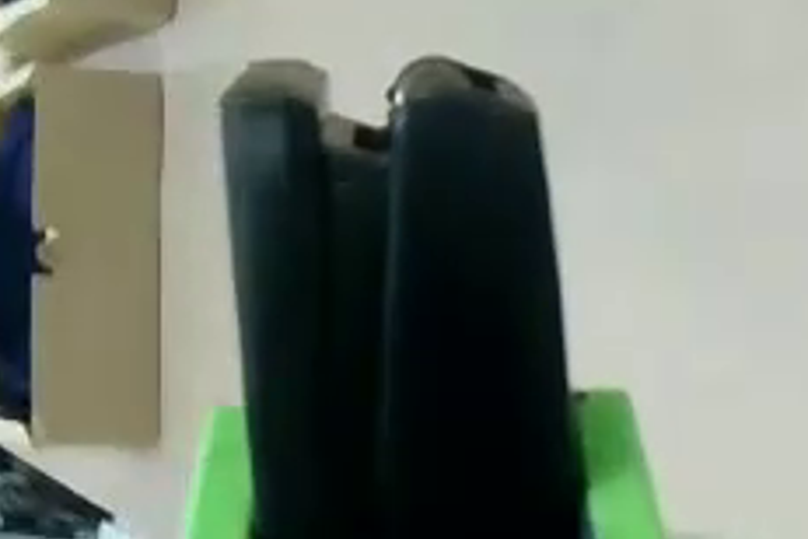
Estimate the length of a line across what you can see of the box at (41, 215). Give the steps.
Real span ≈ 23.0 cm
Opposite edges: (39, 446), (43, 72)
Apparent span = √((43 − 39)² + (446 − 72)²) = 374 px
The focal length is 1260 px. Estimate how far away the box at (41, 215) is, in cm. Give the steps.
Depth = focal length × real span ÷ apparent span = 1260 × 23.0 ÷ 374 = 77.5 cm
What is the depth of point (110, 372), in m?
0.764
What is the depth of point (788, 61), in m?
0.395
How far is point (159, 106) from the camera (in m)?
0.800
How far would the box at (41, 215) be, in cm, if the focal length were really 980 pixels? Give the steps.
Depth = focal length × real span ÷ apparent span = 980 × 23.0 ÷ 374 = 60.3 cm
